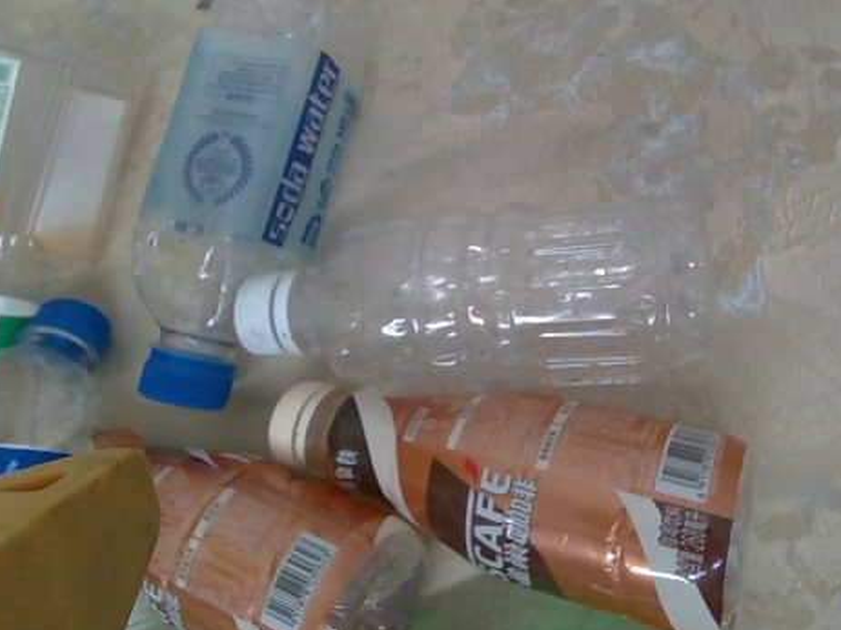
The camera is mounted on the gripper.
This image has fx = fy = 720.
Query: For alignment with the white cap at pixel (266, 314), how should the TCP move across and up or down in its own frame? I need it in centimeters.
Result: Left: 8.6 cm, down: 6.8 cm
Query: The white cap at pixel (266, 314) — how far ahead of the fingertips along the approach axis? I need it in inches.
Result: 5.5 in
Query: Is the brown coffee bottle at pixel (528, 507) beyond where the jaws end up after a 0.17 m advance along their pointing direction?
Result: Nope
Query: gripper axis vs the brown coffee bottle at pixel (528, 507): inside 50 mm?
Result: Nope
